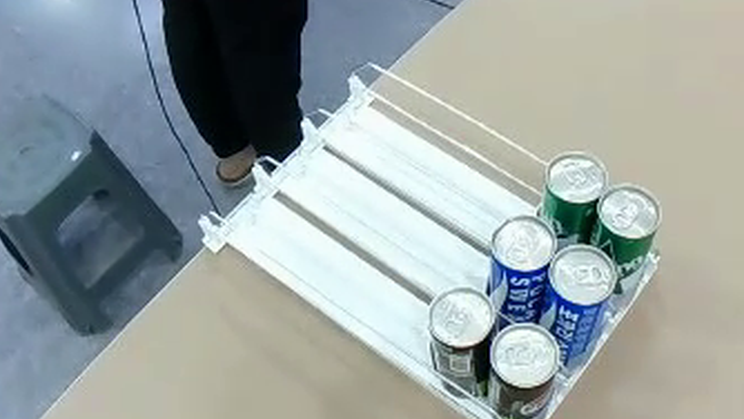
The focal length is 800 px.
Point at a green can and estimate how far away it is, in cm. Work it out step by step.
Pixel: (631, 215)
Endpoints: (594, 228), (653, 242)
Apparent size = √((653 - 594)² + (242 - 228)²) = 61 px
Physical size ≈ 4.9 cm
Distance = focal length · physical size / apparent size = 800 · 4.9 / 61 = 64.3 cm
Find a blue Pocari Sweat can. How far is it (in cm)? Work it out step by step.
Pixel: (522, 248)
Endpoints: (491, 268), (547, 272)
Apparent size = √((547 - 491)² + (272 - 268)²) = 56 px
Physical size ≈ 4.3 cm
Distance = focal length · physical size / apparent size = 800 · 4.3 / 56 = 61.4 cm
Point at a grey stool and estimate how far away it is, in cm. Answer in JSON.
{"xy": [45, 163], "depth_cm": 146.6}
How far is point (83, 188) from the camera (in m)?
1.504
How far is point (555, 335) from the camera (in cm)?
65.0
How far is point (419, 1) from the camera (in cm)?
224.4
